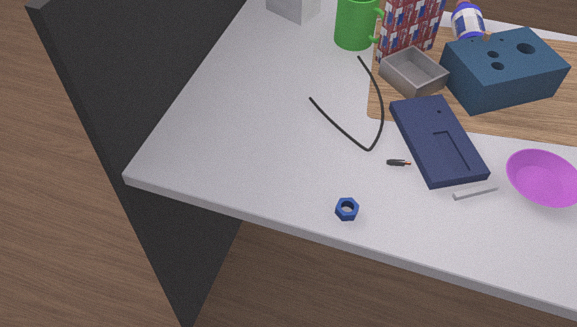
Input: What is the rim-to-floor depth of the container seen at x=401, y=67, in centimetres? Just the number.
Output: 3.4
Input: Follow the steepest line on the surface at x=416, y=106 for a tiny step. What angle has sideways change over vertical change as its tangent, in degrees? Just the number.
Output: 90
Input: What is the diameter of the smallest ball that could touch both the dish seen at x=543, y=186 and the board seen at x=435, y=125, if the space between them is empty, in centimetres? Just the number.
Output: 2.4
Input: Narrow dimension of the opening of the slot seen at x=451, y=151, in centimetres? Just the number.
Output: 2.8
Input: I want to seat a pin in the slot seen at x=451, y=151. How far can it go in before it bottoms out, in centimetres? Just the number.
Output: 0.6
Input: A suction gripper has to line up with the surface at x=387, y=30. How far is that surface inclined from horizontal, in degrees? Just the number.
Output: 90
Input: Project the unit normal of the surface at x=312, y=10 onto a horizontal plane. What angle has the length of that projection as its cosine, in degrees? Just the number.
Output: 0
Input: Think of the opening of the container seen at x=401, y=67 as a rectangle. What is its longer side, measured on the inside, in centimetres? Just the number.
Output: 9.1
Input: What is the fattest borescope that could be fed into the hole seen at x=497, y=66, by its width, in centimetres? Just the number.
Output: 2.3
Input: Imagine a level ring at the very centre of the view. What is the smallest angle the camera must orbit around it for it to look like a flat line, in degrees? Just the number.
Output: 51
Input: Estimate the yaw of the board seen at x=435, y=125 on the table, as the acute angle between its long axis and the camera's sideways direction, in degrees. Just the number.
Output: 78
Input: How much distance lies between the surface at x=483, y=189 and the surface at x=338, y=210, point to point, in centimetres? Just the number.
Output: 23.7
